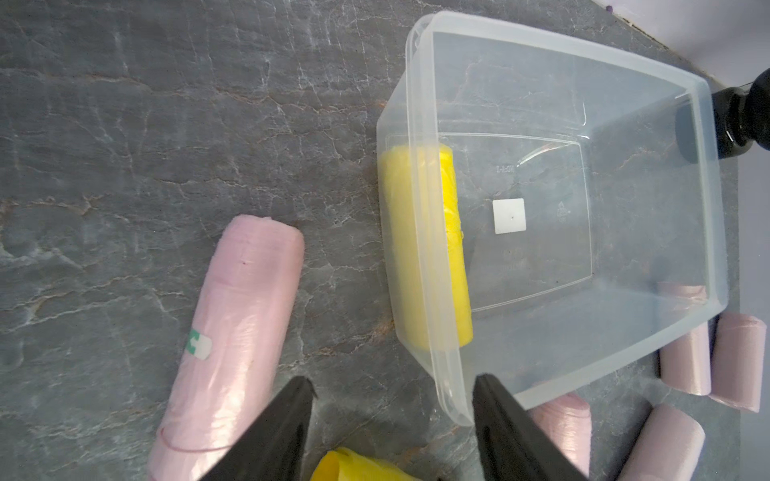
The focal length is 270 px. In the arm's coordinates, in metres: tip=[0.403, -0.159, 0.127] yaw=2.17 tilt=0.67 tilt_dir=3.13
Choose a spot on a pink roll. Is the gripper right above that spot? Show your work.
Pink roll: at (223, 385)
Going straight down, the gripper lands at: (324, 321)
Gap right in the image ~ -0.058 m
Gap up in the image ~ -0.014 m
Image right, in the arm's axes = (cos(yaw), sin(yaw)) = (cos(2.17), sin(2.17)) = (-0.564, 0.826)
Image up, in the arm's axes = (-sin(yaw), cos(yaw)) = (-0.826, -0.564)
Move = gap right * image right + gap up * image up = -0.058 * (-0.564, 0.826) + (-0.014) * (-0.826, -0.564) = (0.044, -0.040) m
Goal = tip + move = (0.403, -0.159) + (0.044, -0.040) = (0.447, -0.199) m
Distance to move = sqrt(0.044**2 + (-0.040)**2) = 0.059 m
Lined up (within 0.02 m)? 0.059 >= 0.02, so no
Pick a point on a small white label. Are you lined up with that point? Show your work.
Small white label: at (506, 207)
Going straight down, the gripper lands at: (324, 321)
Gap right in the image ~ 0.175 m
Gap up in the image ~ 0.088 m
Image right, in the arm's axes = (cos(yaw), sin(yaw)) = (cos(2.17), sin(2.17)) = (-0.564, 0.826)
Image up, in the arm's axes = (-sin(yaw), cos(yaw)) = (-0.826, -0.564)
Move = gap right * image right + gap up * image up = 0.175 * (-0.564, 0.826) + 0.088 * (-0.826, -0.564) = (-0.171, 0.095) m
Goal = tip + move = (0.403, -0.159) + (-0.171, 0.095) = (0.232, -0.064) m
Distance to move = sqrt((-0.171)**2 + 0.095**2) = 0.196 m
Lined up (within 0.02 m)? 0.196 >= 0.02, so no
